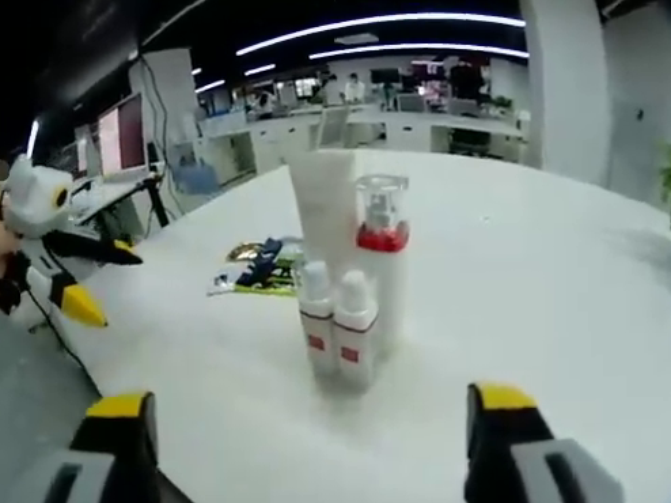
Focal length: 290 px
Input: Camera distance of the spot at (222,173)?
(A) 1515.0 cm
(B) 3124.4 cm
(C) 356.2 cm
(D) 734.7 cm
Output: (C)
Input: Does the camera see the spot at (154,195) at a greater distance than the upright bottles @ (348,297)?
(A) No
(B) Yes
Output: (B)
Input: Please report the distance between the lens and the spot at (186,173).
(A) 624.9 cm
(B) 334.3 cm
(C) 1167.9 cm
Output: (B)
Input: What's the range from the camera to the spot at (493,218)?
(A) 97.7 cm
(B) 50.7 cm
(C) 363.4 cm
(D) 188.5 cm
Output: (B)
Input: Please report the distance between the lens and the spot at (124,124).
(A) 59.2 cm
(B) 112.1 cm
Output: (A)
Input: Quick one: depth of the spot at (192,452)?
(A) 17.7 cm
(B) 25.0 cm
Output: (A)
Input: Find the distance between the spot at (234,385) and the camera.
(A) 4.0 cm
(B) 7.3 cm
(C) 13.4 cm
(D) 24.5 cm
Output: (D)
